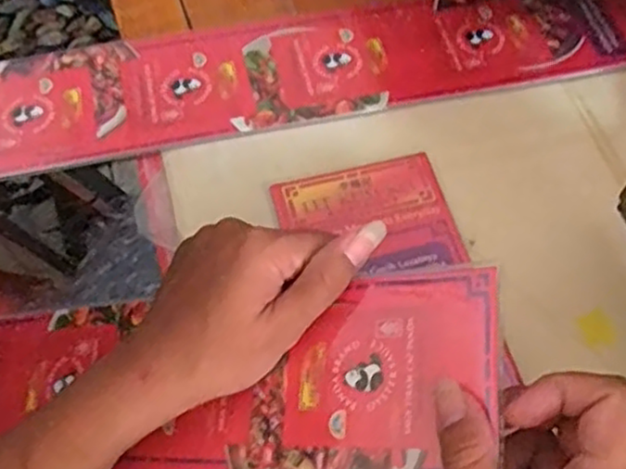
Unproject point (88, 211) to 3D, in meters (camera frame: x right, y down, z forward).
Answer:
(-0.423, -0.042, 1.361)

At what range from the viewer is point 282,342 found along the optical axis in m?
0.357

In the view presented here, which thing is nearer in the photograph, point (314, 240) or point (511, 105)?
point (314, 240)

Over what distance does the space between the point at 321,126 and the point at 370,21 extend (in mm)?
112

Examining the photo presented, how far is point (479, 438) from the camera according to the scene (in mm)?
292

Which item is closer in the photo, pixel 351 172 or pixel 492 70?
pixel 351 172

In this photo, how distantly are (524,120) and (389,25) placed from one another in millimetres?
128

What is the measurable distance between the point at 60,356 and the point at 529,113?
1.157 feet

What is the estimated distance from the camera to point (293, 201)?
0.449m

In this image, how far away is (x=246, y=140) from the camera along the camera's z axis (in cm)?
47.6

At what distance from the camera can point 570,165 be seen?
465mm

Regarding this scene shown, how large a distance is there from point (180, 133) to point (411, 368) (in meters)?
0.239

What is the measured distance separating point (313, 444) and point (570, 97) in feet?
1.003

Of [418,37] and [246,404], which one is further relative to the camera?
[418,37]

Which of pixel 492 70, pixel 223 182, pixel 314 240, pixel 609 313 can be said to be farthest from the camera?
pixel 492 70

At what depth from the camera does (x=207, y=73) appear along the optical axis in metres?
0.509

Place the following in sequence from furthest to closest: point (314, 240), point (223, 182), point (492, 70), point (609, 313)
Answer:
point (492, 70) → point (223, 182) → point (609, 313) → point (314, 240)

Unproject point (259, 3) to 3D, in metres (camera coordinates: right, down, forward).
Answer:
(-0.040, -0.173, 0.547)

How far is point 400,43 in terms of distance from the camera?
0.524m

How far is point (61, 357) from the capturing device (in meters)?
0.461

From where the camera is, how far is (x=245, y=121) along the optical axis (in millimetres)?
482

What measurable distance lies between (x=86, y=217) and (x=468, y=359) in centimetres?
115.4

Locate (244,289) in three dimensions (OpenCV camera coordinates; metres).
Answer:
(-0.033, 0.027, 0.346)
